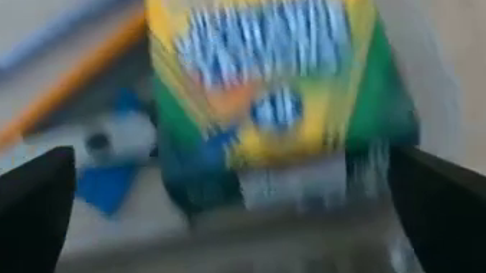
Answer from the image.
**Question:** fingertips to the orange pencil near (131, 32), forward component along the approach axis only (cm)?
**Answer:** 10.8

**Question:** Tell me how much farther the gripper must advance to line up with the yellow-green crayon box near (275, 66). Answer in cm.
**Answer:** 4.1

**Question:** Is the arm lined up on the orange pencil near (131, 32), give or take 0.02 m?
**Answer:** No

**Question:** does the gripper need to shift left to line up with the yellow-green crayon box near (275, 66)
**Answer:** No

